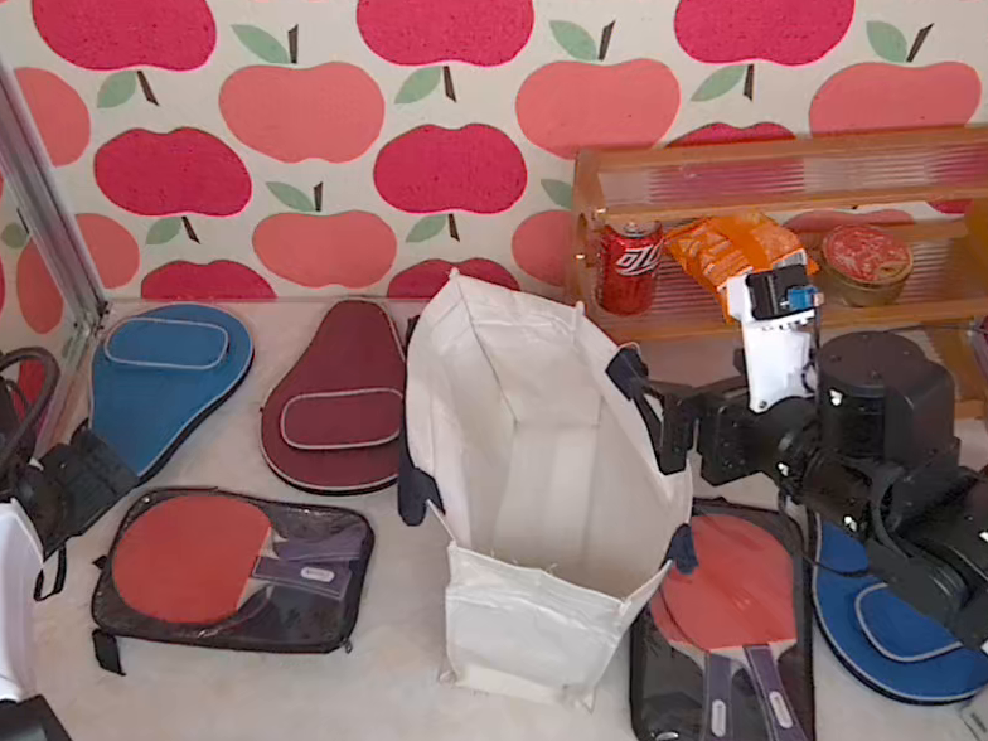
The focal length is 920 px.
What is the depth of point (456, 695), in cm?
90.1
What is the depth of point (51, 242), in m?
1.154
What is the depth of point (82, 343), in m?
1.258
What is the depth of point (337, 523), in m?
1.000
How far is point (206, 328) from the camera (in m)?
1.157
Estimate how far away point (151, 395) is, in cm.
109.9
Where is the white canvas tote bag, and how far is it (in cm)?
(519, 455), 106.3 cm
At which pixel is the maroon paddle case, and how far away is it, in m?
(338, 400), 1.067 m
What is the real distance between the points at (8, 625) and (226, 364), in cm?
64.1
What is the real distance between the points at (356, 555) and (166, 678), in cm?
21.9
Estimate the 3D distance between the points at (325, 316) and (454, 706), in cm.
51.7
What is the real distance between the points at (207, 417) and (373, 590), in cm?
30.1
